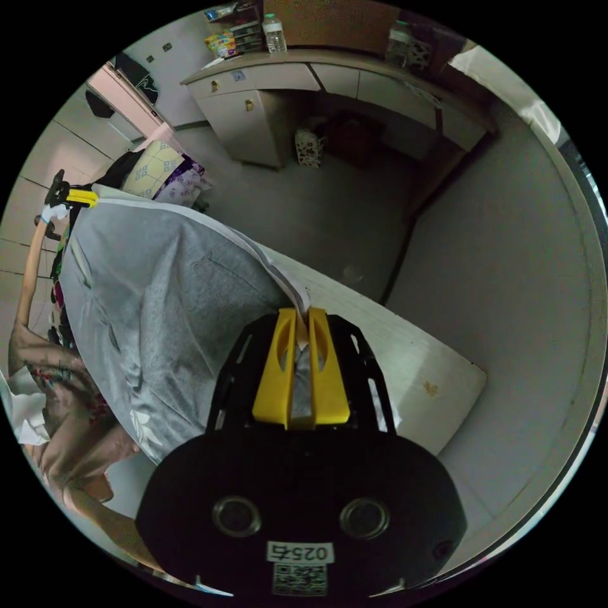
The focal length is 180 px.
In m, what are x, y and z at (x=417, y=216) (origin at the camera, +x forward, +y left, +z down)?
(0.833, -0.665, -0.554)

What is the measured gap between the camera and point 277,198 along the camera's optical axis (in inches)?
38.97

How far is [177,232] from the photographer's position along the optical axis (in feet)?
0.666

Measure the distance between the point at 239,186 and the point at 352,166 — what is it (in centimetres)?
78.6

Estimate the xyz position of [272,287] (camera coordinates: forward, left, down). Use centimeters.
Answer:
(18.2, 3.4, -2.4)

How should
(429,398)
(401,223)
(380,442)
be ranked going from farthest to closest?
(401,223)
(429,398)
(380,442)

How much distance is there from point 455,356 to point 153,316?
0.400 m

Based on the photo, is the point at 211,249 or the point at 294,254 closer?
the point at 211,249

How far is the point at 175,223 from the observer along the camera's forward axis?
0.675 ft

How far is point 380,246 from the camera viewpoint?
0.932 meters

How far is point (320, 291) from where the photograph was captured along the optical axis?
0.593ft

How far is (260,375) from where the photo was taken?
2.87 inches

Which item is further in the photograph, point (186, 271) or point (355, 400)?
point (186, 271)

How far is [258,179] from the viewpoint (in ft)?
3.277

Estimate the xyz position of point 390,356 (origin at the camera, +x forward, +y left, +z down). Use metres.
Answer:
(0.175, -0.092, 0.049)

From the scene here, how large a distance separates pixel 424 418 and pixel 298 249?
3.176ft

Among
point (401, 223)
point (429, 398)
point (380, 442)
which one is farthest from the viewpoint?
point (401, 223)

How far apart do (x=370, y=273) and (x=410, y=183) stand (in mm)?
742

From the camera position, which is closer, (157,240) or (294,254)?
(157,240)

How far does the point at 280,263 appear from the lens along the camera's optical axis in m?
0.185

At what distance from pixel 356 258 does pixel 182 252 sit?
2.969 feet

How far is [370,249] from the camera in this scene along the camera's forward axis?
939mm
